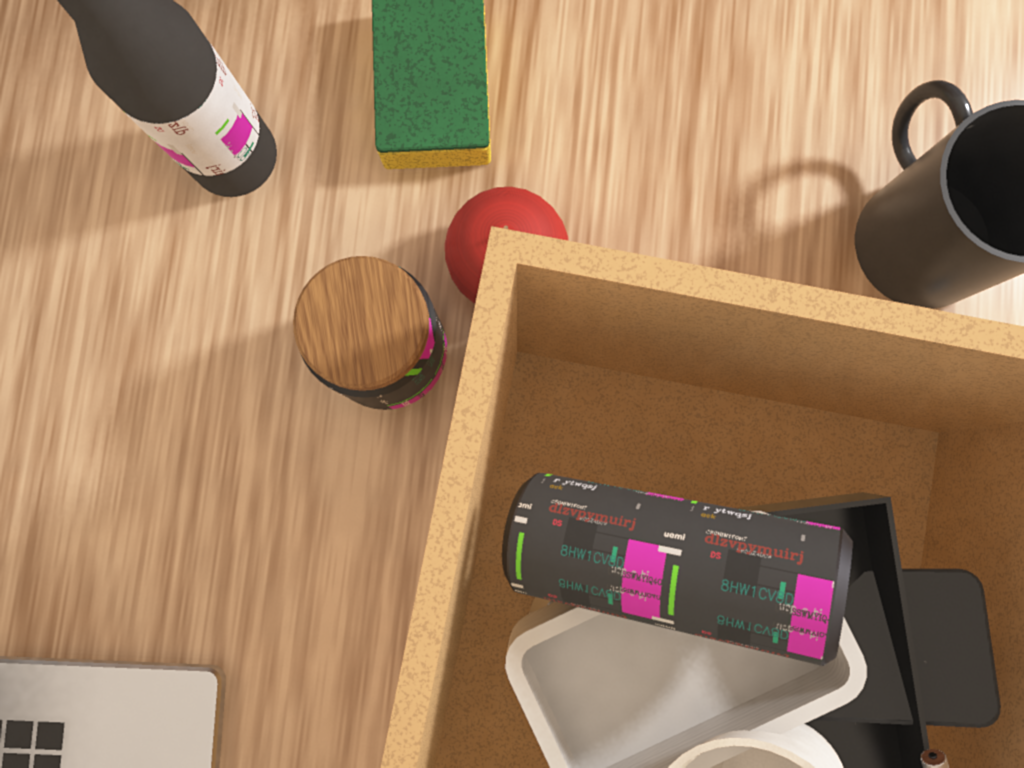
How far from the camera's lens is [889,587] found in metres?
0.404

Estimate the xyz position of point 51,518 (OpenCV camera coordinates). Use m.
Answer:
(-0.294, 0.086, 0.543)

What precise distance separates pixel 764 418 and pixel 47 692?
476mm

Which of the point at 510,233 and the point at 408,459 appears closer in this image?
the point at 510,233

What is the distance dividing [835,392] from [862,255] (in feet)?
0.412

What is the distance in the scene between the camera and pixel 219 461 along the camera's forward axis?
1.792ft

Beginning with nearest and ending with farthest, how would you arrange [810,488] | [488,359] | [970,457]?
1. [488,359]
2. [970,457]
3. [810,488]

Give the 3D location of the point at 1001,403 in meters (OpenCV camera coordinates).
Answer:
(0.241, 0.010, 0.419)

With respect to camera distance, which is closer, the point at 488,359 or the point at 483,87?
the point at 488,359

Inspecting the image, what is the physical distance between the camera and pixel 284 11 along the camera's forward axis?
58.4 centimetres

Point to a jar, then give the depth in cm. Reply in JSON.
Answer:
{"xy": [370, 332], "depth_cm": 45.5}

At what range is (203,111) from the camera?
460 millimetres

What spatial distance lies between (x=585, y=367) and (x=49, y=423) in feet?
1.145

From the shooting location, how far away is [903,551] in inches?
21.00

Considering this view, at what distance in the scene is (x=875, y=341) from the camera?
1.140 ft

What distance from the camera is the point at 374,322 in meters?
0.456

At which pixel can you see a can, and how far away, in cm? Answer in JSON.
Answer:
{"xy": [681, 565], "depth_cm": 32.4}

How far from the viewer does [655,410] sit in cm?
54.6

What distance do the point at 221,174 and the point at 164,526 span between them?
0.740 ft
